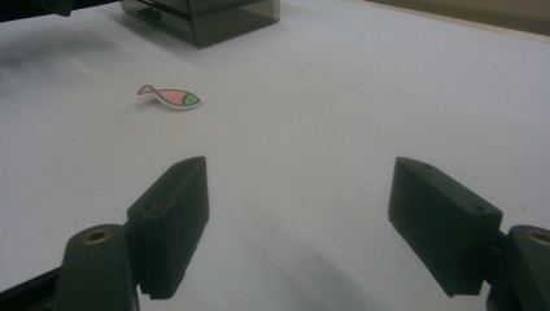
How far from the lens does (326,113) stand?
0.761ft

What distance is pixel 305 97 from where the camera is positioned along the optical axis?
0.818 feet

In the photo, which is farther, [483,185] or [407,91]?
[407,91]

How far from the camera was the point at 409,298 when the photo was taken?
0.422 feet

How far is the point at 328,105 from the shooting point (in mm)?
240

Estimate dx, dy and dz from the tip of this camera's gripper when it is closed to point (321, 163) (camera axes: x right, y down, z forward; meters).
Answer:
(0.023, -0.001, 0.079)

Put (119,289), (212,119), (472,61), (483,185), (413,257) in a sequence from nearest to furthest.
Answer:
(119,289)
(413,257)
(483,185)
(212,119)
(472,61)

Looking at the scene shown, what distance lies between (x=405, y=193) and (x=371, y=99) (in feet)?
0.557

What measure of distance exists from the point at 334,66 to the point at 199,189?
24.1cm

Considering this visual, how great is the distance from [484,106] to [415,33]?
0.157m

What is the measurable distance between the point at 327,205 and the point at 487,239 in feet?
0.334

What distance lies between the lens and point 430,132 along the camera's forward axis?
0.690 ft

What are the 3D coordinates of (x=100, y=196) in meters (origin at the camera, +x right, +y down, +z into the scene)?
(-0.109, 0.026, 0.176)

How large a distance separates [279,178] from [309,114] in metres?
0.073

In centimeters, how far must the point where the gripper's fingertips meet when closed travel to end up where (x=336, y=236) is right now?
6.0

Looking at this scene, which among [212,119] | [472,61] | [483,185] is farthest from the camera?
[472,61]

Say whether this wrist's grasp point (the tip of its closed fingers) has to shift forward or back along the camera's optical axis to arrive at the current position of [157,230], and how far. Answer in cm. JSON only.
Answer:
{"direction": "back", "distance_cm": 4.8}

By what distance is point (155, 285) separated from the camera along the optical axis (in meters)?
0.067

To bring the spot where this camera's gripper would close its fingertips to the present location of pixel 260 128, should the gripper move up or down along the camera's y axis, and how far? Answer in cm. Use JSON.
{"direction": "up", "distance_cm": 2.7}

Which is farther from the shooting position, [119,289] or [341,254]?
[341,254]

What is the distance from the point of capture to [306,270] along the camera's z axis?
0.458 ft

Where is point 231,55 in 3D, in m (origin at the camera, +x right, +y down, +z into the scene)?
(-0.048, -0.112, 0.314)

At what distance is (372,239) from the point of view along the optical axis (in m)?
0.150

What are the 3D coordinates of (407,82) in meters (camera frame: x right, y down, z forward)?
(0.125, -0.068, 0.263)

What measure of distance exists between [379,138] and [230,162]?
110mm

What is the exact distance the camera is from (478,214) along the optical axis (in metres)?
0.067
